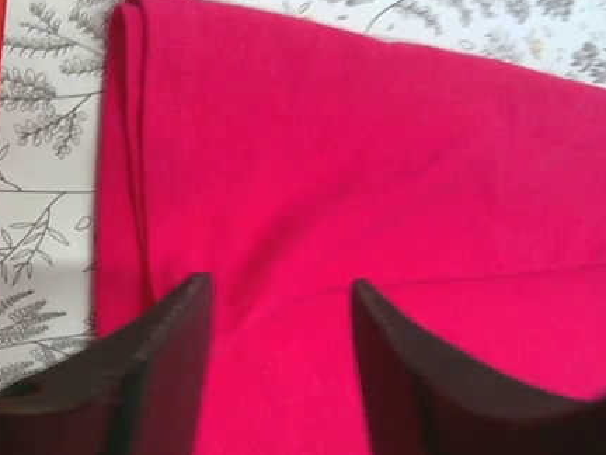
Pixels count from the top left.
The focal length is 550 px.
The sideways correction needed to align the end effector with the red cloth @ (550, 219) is 7 in to the right.
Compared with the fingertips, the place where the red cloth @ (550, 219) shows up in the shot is higher.
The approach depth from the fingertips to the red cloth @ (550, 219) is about 5 in.
